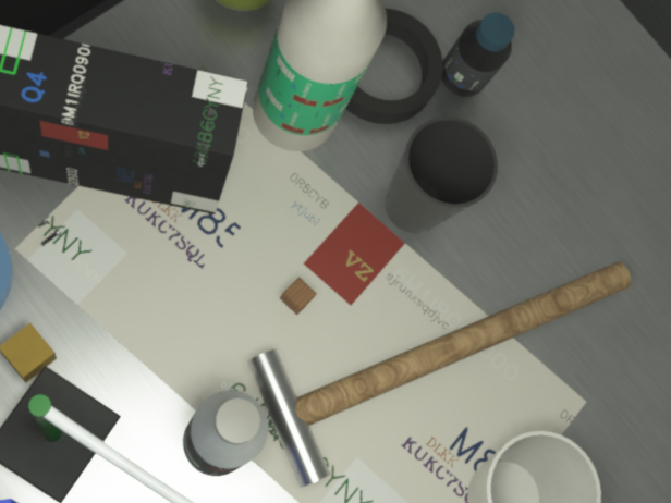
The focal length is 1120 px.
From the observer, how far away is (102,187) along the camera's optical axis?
0.930m

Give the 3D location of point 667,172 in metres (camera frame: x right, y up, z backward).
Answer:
(0.308, 0.073, -1.050)

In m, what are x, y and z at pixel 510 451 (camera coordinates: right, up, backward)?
(0.141, -0.161, -0.906)

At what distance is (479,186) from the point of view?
0.909m

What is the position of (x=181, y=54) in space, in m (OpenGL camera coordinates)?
(-0.136, 0.173, -0.986)

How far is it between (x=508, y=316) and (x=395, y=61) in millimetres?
256

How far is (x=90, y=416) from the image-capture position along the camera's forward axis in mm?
877

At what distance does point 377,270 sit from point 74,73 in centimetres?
31.4

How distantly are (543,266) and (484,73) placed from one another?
7.01 inches

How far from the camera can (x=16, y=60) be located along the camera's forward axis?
797 millimetres

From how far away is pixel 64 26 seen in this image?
5.485 feet

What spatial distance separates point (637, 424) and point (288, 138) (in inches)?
15.39

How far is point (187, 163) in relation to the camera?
0.843 meters

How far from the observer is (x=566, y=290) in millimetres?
973

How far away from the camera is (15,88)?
0.792 m

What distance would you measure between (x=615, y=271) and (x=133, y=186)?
0.422 metres

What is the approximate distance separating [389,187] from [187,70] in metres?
0.223

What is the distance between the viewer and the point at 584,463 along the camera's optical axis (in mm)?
872
